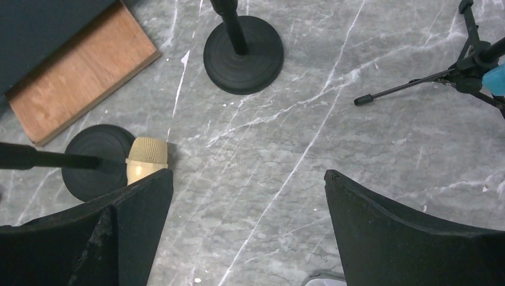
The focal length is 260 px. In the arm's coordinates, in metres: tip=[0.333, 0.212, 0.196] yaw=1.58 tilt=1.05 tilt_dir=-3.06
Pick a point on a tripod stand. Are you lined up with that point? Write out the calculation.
Tripod stand: pixel (479, 56)
Spot straight below the gripper: (272, 181)
Gap right in the image ~ 0.215 m
Gap up in the image ~ 0.122 m
Image right, in the arm's axes = (cos(yaw), sin(yaw)) = (cos(1.58), sin(1.58)) = (-0.009, 1.000)
Image up, in the arm's axes = (-sin(yaw), cos(yaw)) = (-1.000, -0.009)
Move = gap right * image right + gap up * image up = 0.215 * (-0.009, 1.000) + 0.122 * (-1.000, -0.009) = (-0.124, 0.214) m
New position = tip + move = (0.333, 0.212) + (-0.124, 0.214) = (0.209, 0.426) m
Length of the move = sqrt((-0.124)**2 + 0.214**2) = 0.247 m
Lined up (within 0.02 m)? 0.247 >= 0.02, so no
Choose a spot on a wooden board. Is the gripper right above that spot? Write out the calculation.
Wooden board: pixel (109, 52)
Spot straight below the gripper: (272, 181)
Gap right in the image ~ -0.228 m
Gap up in the image ~ 0.182 m
Image right, in the arm's axes = (cos(yaw), sin(yaw)) = (cos(1.58), sin(1.58)) = (-0.009, 1.000)
Image up, in the arm's axes = (-sin(yaw), cos(yaw)) = (-1.000, -0.009)
Move = gap right * image right + gap up * image up = -0.228 * (-0.009, 1.000) + 0.182 * (-1.000, -0.009) = (-0.180, -0.230) m
New position = tip + move = (0.333, 0.212) + (-0.180, -0.230) = (0.153, -0.018) m
Length of the move = sqrt((-0.180)**2 + (-0.230)**2) = 0.292 m
Lined up (within 0.02 m)? 0.292 >= 0.02, so no
